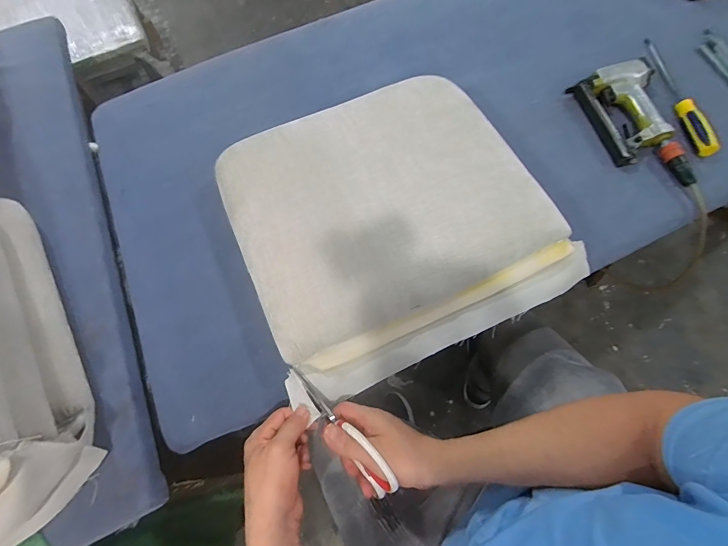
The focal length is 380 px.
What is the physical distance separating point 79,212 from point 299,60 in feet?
1.639

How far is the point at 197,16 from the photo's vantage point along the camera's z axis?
6.639 ft

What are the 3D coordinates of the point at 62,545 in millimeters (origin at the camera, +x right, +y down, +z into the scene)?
(-327, 296, 408)

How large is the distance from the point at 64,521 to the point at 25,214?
16.86 inches

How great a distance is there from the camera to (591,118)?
25.20 inches

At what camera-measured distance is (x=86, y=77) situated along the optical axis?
1.045 metres

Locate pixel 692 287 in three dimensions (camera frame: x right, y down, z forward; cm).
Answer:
(102.8, 4.6, 117.5)

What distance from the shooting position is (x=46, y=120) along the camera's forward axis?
690 millimetres

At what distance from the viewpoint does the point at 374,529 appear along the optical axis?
47.8 cm

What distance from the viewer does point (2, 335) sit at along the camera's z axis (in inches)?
15.50

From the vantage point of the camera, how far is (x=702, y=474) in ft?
0.884

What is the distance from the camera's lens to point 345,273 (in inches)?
19.64

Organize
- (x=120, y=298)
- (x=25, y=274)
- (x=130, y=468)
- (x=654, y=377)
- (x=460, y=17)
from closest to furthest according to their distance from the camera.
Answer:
(x=130, y=468)
(x=25, y=274)
(x=120, y=298)
(x=460, y=17)
(x=654, y=377)

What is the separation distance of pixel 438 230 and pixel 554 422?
268 mm

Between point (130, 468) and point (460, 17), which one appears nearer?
point (130, 468)

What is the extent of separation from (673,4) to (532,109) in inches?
18.20

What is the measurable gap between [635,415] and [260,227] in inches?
19.01

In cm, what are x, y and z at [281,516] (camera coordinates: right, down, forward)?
(-8.2, 24.5, 37.9)

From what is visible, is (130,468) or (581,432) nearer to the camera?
(581,432)

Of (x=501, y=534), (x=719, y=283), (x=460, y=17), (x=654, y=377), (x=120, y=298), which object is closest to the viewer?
(x=501, y=534)

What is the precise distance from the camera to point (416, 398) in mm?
1193

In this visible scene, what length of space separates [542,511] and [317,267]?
358 millimetres
